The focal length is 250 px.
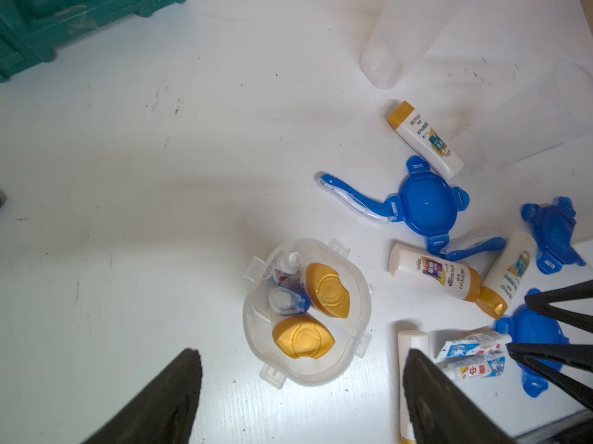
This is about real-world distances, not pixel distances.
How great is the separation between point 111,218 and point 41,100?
0.145 metres

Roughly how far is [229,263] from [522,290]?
0.403 metres

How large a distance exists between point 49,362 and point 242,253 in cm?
19.5

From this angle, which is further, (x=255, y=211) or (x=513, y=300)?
(x=513, y=300)

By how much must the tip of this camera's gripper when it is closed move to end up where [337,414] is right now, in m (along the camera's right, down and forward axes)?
(0.043, 0.147, 0.175)

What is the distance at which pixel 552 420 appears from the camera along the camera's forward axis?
1.035 ft

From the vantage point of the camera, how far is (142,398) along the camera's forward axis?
0.070 meters

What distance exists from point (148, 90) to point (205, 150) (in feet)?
0.312

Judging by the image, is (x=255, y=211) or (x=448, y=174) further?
(x=448, y=174)

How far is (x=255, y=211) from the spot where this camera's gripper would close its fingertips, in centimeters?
21.3

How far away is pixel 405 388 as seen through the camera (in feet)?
0.307

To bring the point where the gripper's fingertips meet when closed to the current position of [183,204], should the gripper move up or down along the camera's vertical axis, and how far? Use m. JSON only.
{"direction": "up", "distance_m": 0.069}

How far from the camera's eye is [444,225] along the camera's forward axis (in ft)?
1.077

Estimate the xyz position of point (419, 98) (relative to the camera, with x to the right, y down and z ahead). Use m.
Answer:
(0.186, -0.175, 0.370)

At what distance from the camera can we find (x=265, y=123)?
316 mm

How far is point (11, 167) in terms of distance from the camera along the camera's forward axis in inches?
10.12

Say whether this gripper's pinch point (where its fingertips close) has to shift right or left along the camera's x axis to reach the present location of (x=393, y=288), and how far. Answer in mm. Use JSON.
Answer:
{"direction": "right", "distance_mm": 119}

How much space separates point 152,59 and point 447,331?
484 mm

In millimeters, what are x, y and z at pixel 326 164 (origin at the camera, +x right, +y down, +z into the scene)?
(39, -70, 321)

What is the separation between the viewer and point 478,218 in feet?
1.149

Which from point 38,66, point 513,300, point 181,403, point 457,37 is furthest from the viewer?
point 457,37

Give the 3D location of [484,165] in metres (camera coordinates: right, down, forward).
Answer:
(0.275, -0.077, 0.355)

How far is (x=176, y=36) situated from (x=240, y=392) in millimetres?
399

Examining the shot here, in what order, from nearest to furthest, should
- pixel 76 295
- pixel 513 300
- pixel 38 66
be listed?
pixel 76 295, pixel 38 66, pixel 513 300

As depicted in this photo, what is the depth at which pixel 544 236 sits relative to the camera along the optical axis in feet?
1.171

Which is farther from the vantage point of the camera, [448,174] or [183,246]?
[448,174]

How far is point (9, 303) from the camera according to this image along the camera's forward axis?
0.237 metres
